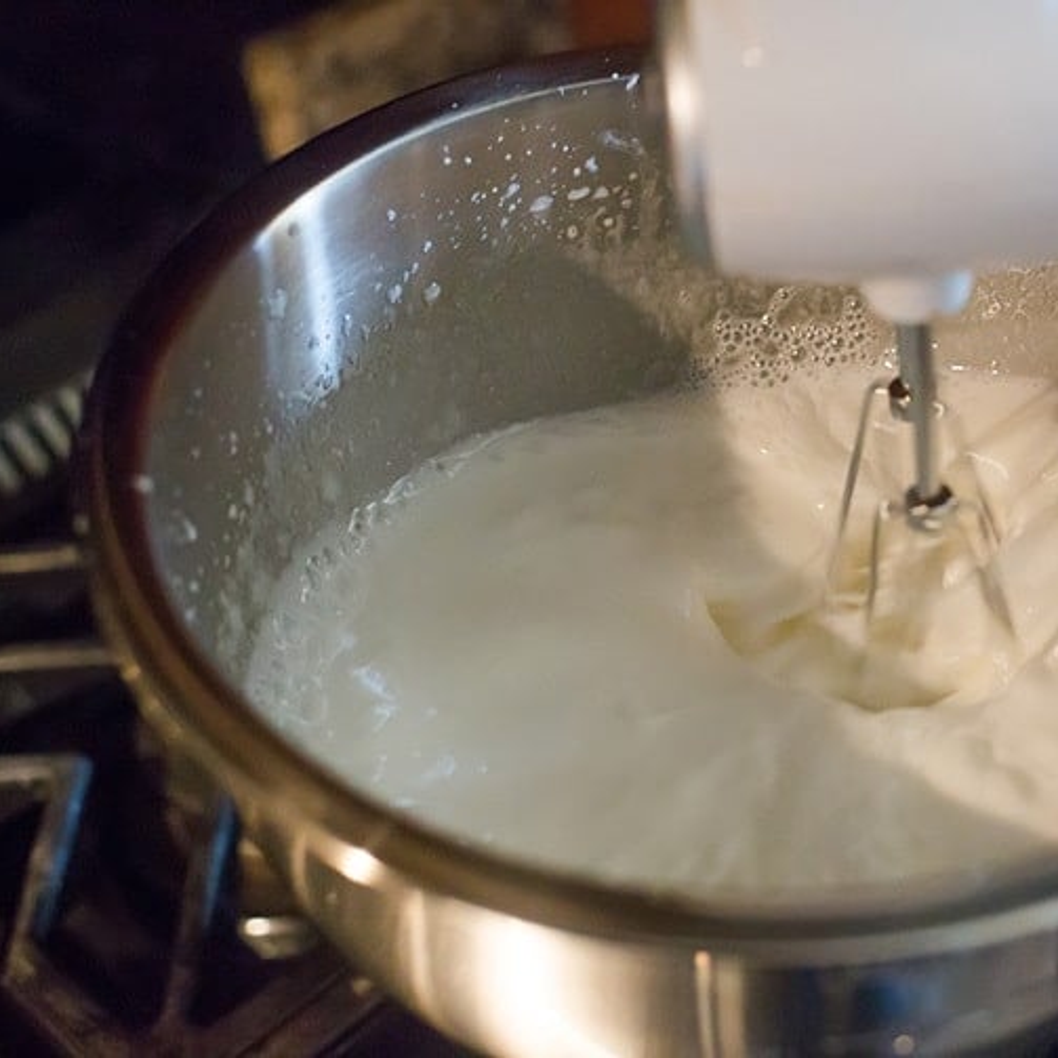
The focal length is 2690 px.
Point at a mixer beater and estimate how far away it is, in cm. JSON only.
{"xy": [918, 522], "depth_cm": 59.7}
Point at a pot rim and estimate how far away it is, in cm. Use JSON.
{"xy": [728, 924], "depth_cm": 43.8}
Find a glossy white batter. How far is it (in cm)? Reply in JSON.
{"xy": [722, 655], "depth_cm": 59.1}
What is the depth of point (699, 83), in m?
0.45
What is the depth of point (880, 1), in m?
0.45
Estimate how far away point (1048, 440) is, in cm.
63.3
